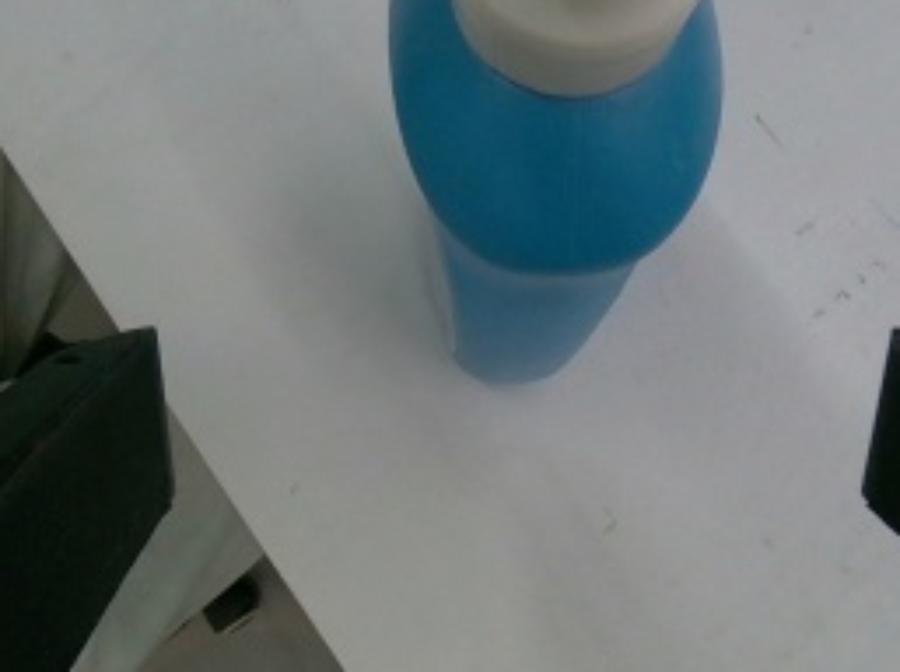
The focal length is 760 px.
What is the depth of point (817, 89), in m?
0.287
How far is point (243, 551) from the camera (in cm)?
43.5
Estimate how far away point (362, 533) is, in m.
0.261
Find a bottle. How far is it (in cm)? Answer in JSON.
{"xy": [555, 19], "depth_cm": 8.6}
